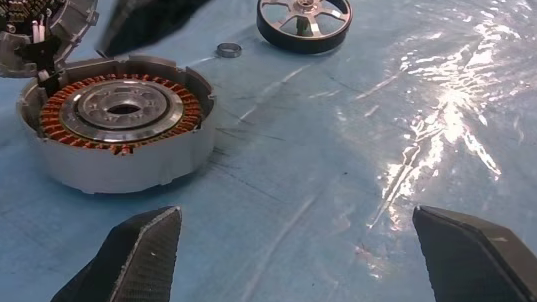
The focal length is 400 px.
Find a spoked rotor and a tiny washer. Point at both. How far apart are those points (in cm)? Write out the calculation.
Spoked rotor: at (305, 16), depth ≈ 33.0 cm
Tiny washer: at (228, 50), depth ≈ 31.8 cm
Gap in the image plane ≈ 7.2 cm
Depth gap = 33.0 − 31.8 = 1.2 cm
Total distance = √(gap in the image plane² + depth gap²) = √(7.2² + 1.2²) = 7.3 cm
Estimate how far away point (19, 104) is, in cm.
18.6
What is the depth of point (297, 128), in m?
0.25
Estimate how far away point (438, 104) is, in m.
0.29
